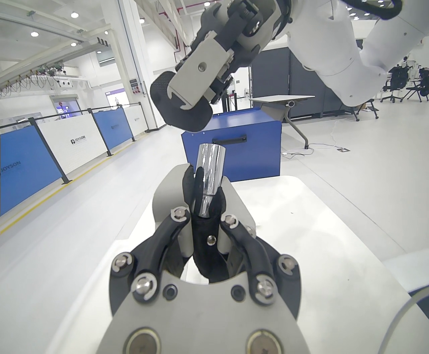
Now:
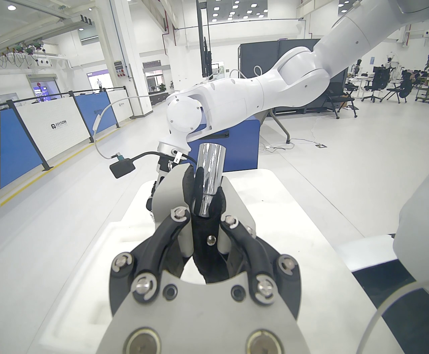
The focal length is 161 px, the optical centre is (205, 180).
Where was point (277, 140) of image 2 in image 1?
[294, 146]
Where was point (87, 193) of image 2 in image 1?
[103, 205]
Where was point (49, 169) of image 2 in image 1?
[68, 183]
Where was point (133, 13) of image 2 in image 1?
[146, 34]
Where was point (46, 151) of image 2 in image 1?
[66, 165]
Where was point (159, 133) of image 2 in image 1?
[173, 144]
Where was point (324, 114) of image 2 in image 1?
[343, 117]
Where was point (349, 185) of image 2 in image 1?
[380, 191]
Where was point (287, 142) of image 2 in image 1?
[306, 147]
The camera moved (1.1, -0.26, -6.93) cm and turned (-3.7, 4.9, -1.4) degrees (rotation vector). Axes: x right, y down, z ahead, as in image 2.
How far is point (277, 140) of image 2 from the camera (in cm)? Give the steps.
Match in image 1: (294, 146)
Lens distortion: small
Corrected for the turn = (294, 146) rotated by (3.7, -4.9, 1.4) degrees = (279, 139)
Shift in x = 279 − 277 = 2 px, too small to triangulate
Estimated depth ≈ 276.7 cm
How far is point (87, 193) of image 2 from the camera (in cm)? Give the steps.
Match in image 1: (103, 205)
Lens distortion: small
Corrected for the turn = (103, 205) rotated by (3.7, -4.9, 1.4) degrees = (83, 193)
Shift in x = 83 − 87 = -4 px, too small to triangulate
Estimated depth ≈ 192.0 cm
